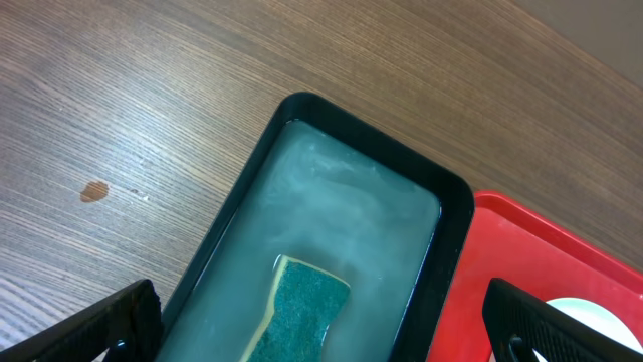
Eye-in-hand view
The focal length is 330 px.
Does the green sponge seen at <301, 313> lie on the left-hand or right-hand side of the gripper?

left

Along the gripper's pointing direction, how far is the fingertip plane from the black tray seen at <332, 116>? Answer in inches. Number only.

7.9

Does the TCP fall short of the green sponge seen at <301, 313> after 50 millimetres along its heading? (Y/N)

Y

